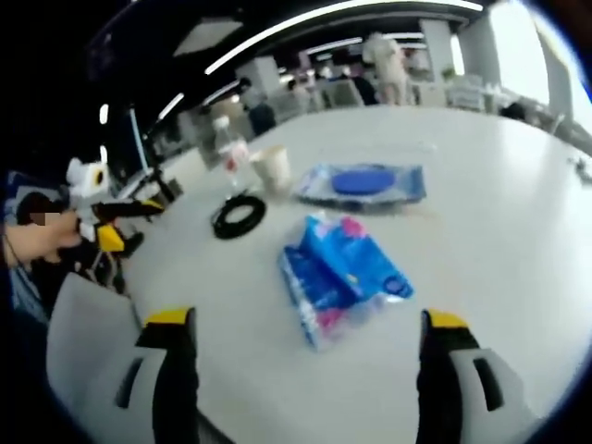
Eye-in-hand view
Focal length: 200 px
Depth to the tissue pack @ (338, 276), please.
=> Maybe 164 mm.
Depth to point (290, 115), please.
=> Maybe 2603 mm.
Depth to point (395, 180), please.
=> Maybe 281 mm.
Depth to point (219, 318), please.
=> Maybe 199 mm.
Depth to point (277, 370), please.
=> Maybe 141 mm.
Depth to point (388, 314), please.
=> Maybe 154 mm.
